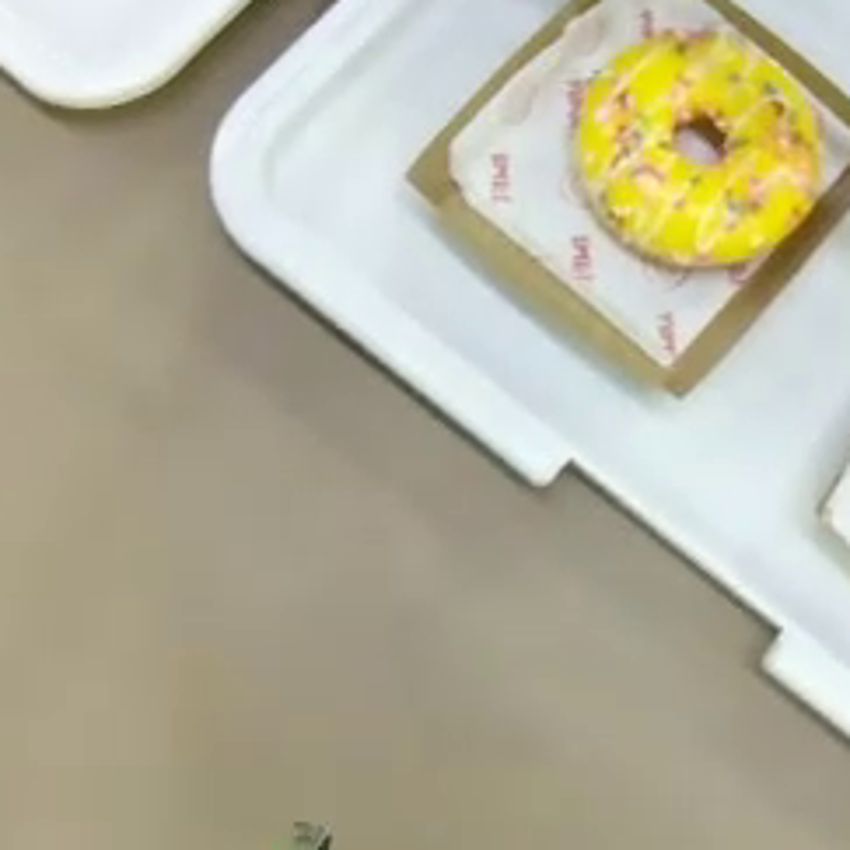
Query: Would the yellow donut at (722,204) get closer to the centre if the camera's view shifted left?
Result: No.
Query: To set a sponge in the opposite half of the image from the part of the tray at (729,470), should the robot put it in the left or right half?
Result: Left.
